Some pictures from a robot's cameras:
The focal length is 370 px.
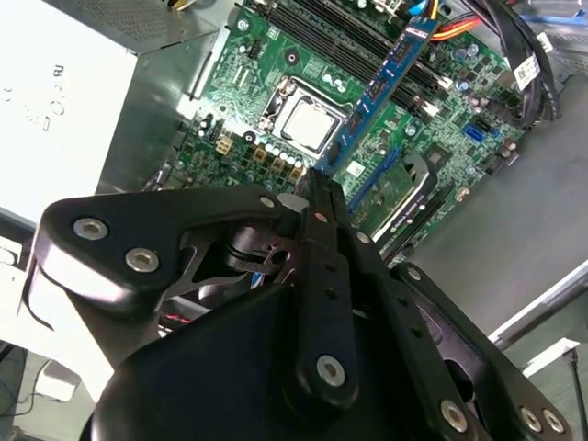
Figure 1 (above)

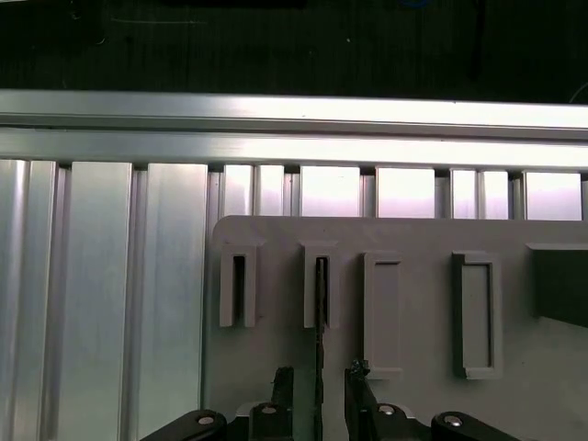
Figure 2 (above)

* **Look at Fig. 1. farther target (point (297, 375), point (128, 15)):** point (128, 15)
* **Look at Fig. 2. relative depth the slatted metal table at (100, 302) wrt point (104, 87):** -0.83 m
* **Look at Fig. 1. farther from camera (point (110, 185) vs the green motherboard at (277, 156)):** the green motherboard at (277, 156)
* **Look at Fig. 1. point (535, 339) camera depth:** 0.20 m
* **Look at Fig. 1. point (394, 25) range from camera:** 0.26 m
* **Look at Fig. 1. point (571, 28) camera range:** 0.19 m
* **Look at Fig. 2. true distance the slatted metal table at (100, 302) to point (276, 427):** 0.12 m
